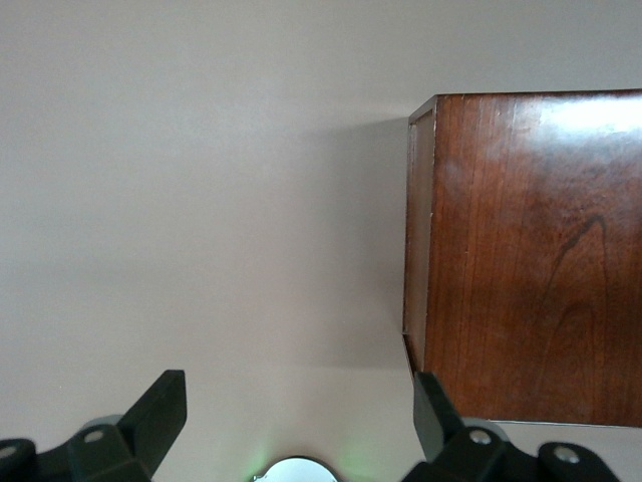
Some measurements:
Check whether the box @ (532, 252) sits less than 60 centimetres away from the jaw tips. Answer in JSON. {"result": true}
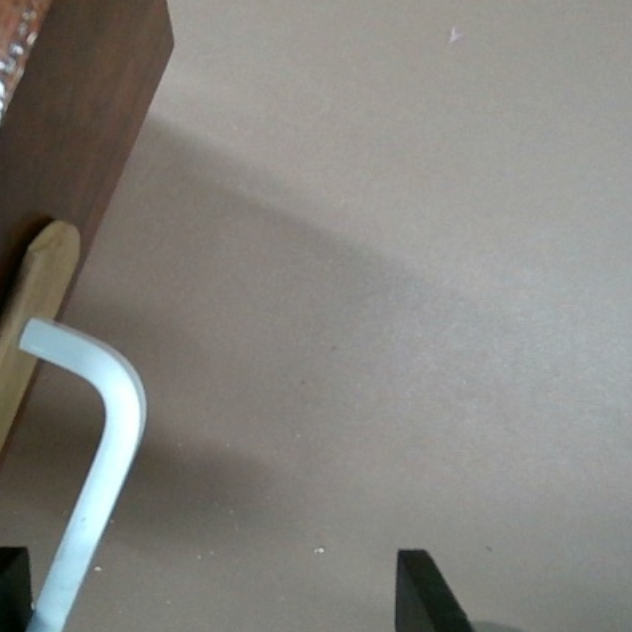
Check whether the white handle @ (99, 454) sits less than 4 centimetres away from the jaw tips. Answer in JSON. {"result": false}
